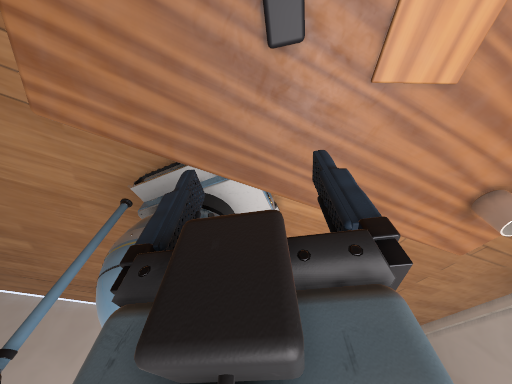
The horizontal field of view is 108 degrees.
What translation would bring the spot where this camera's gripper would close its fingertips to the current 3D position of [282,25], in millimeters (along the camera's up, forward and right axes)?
(237, 126, 41)

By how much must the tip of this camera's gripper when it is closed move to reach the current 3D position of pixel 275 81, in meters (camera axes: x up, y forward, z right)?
(0.189, 0.187, 0.037)

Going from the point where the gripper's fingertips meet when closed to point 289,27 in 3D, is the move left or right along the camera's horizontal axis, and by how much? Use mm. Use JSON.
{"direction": "right", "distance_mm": 52}

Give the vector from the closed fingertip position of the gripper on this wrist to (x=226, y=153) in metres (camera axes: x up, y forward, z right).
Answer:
(0.075, 0.277, -0.067)

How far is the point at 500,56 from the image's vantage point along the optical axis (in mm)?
324

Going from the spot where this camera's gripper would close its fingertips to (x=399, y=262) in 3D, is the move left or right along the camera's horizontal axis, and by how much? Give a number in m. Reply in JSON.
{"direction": "right", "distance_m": 0.054}

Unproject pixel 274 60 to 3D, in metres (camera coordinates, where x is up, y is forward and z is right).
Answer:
(0.228, 0.325, 0.032)

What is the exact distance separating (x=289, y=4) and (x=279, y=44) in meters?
0.046

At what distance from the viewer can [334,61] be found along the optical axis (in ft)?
1.072

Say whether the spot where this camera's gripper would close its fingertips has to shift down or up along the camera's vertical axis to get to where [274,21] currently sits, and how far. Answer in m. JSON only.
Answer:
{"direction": "up", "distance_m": 0.240}

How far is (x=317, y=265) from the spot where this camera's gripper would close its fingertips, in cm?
10.5

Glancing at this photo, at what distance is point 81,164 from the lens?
1.001 metres

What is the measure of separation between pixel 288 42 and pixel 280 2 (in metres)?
0.048

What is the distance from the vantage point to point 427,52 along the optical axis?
1.028 feet

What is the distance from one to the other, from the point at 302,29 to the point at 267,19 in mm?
55

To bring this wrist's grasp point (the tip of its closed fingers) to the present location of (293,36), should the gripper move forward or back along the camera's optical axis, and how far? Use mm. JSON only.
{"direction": "forward", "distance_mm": 134}

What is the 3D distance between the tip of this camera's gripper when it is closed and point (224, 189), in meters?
0.706

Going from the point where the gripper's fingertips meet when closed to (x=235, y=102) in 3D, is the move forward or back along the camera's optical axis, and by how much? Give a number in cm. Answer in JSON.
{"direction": "forward", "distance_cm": 20.9}

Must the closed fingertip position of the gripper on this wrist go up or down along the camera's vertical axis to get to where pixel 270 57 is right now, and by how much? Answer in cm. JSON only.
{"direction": "up", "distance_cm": 21.7}

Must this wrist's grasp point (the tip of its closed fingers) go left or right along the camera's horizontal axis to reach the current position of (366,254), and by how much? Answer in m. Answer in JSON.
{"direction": "right", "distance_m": 0.038}
